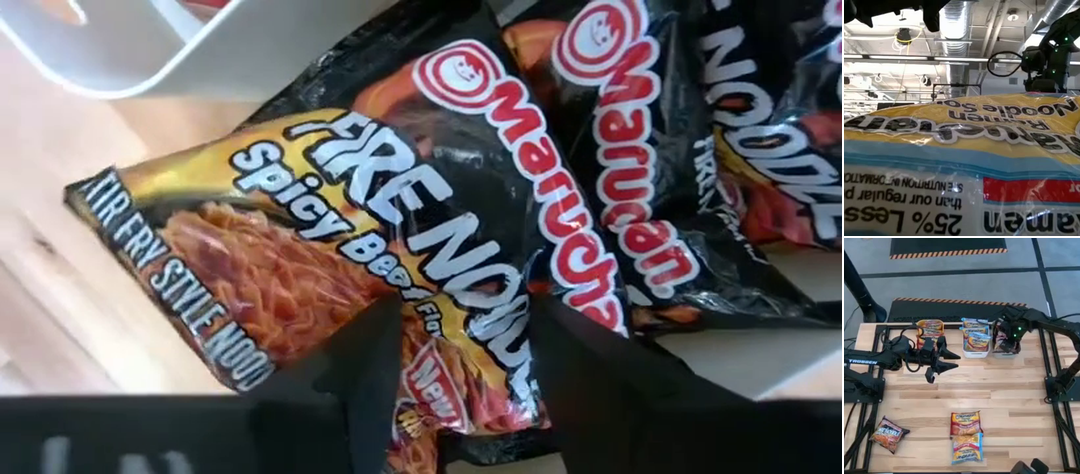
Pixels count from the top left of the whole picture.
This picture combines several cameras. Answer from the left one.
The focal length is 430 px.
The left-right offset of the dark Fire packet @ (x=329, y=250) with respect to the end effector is 3.2cm left.
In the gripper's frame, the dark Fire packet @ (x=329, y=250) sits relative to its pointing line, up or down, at 2.1cm up.
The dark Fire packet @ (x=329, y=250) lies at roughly 9.2cm from the camera.
